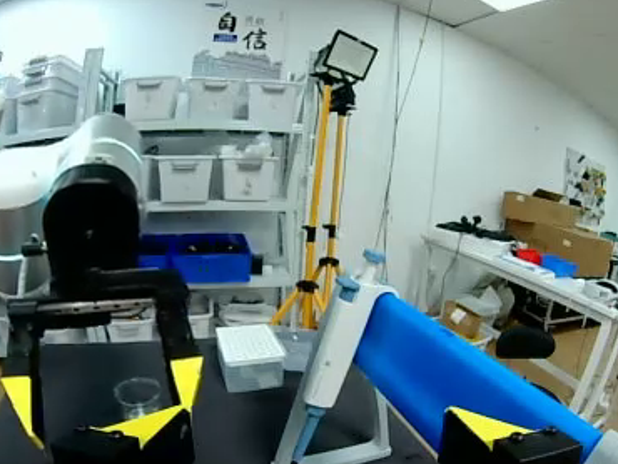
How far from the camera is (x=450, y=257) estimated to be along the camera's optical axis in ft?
8.996

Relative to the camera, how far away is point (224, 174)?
170.6 centimetres

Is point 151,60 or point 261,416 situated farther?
point 151,60

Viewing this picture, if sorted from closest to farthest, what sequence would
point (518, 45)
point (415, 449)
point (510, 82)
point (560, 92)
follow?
point (415, 449) < point (518, 45) < point (510, 82) < point (560, 92)

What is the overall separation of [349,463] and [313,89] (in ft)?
5.885

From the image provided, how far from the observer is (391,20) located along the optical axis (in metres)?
2.424

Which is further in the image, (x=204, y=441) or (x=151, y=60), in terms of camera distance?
(x=151, y=60)

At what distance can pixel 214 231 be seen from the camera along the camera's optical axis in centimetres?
231.6

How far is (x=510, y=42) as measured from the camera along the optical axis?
255.7 centimetres

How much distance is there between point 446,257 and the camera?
2.743 m

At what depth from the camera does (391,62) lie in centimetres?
248.4

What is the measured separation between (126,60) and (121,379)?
218.9cm

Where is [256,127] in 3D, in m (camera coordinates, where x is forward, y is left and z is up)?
(1.754, 0.269, 0.544)

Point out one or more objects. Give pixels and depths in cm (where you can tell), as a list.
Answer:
- glass beaker (137, 393)
- blue pipette (333, 353): 27.8 cm
- white tip box (249, 354): 55.3 cm

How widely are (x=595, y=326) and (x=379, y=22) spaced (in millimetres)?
3597

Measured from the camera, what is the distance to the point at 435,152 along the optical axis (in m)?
2.726

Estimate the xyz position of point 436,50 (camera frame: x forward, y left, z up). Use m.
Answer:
(2.584, -1.049, 1.585)

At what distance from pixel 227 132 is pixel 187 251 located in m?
0.752
